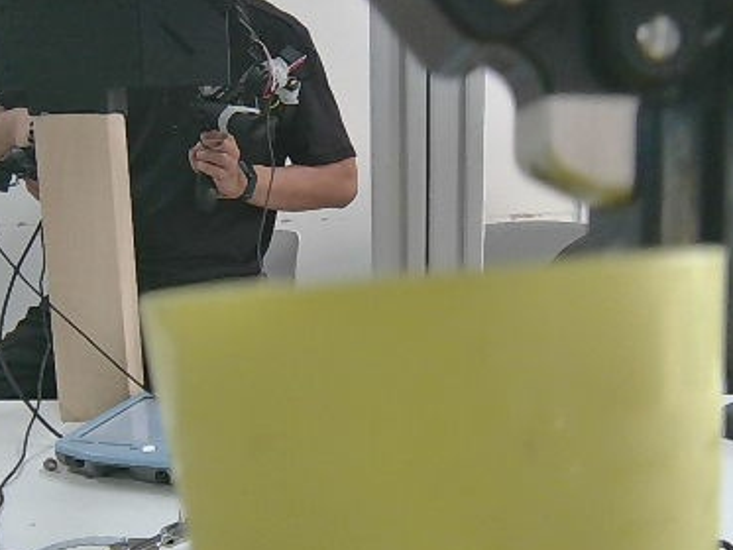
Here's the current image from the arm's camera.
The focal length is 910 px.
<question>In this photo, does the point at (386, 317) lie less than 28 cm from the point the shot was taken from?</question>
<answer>yes</answer>
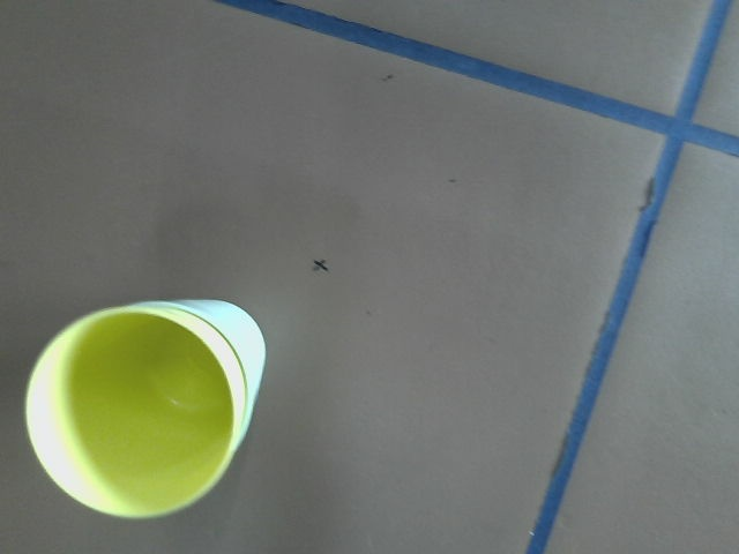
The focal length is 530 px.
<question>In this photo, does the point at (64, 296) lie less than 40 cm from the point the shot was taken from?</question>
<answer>yes</answer>
